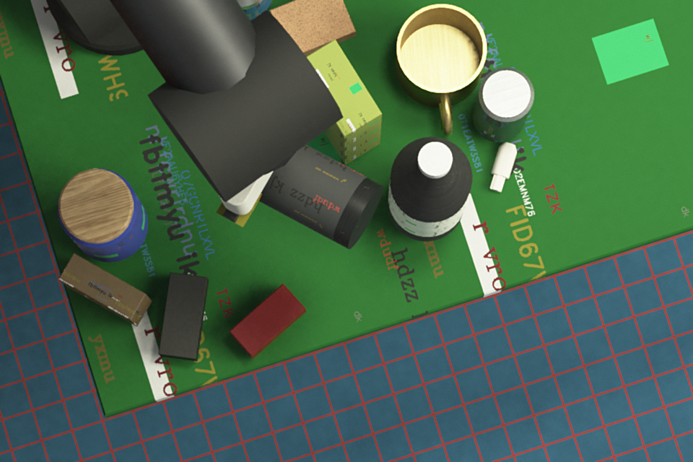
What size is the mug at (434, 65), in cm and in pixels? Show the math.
Real size ≈ 10.5 cm
Edge pixels: (416, 100), (463, 10)
Size in pixels = √((463 - 416)² + (100 - 10)²) = 102 px
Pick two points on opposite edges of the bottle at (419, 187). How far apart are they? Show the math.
Real size ≈ 7.3 cm
Edge pixels: (389, 185), (468, 192)
Size in pixels = √((468 - 389)² + (192 - 185)²) = 79 px
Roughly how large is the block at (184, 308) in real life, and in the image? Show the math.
Real size ≈ 8.2 cm
Edge pixels: (177, 358), (189, 275)
Size in pixels = √((189 - 177)² + (358 - 275)²) = 84 px
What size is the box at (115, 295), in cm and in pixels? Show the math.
Real size ≈ 9.1 cm
Edge pixels: (65, 267), (144, 312)
Size in pixels = √((144 - 65)² + (312 - 267)²) = 91 px
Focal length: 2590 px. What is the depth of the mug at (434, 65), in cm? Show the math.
Depth = focal length × real size / size in pixels = 2590 × 10.5 / 102 = 266.6 cm
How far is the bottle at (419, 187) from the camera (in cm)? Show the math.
Depth = focal length × real size / size in pixels = 2590 × 7.3 / 79 = 239.3 cm
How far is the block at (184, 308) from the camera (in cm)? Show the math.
Depth = focal length × real size / size in pixels = 2590 × 8.2 / 84 = 252.8 cm
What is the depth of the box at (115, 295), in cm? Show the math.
Depth = focal length × real size / size in pixels = 2590 × 9.1 / 91 = 259.0 cm
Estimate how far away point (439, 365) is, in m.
3.28
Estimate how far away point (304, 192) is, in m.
2.22
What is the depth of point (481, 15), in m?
2.60
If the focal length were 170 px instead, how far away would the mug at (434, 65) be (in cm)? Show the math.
Depth = focal length × real size / size in pixels = 170 × 10.5 / 102 = 17.5 cm
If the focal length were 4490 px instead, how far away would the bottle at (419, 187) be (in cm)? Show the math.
Depth = focal length × real size / size in pixels = 4490 × 7.3 / 79 = 414.9 cm
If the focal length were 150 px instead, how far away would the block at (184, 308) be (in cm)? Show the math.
Depth = focal length × real size / size in pixels = 150 × 8.2 / 84 = 14.6 cm
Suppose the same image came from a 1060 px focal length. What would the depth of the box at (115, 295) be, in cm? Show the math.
Depth = focal length × real size / size in pixels = 1060 × 9.1 / 91 = 106.0 cm
